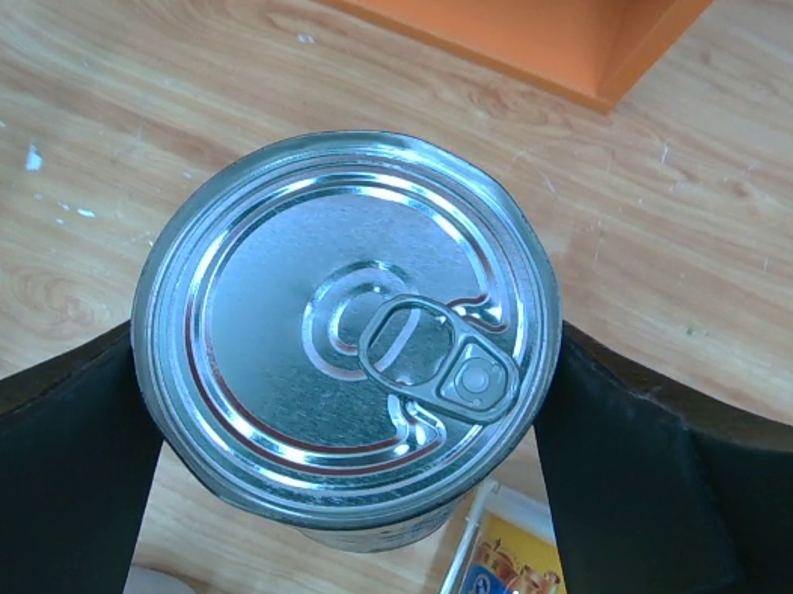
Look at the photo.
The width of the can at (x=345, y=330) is 7.9 cm.
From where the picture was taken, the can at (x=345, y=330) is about 11.1 cm away.
